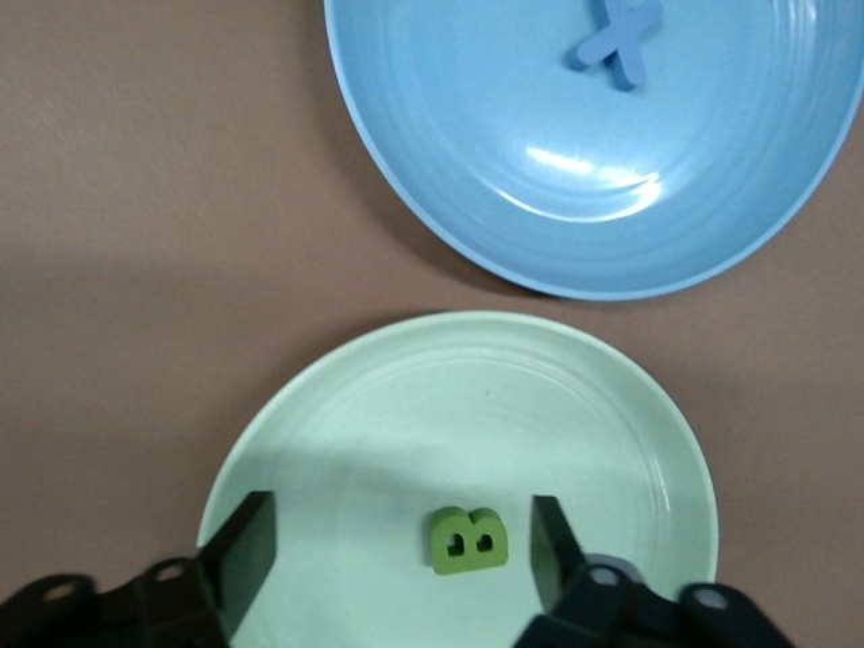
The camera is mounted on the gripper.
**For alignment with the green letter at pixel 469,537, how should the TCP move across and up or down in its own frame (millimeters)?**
23 millimeters right, 22 millimeters down.

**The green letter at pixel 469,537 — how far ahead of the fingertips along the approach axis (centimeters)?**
About 3.7 centimeters.

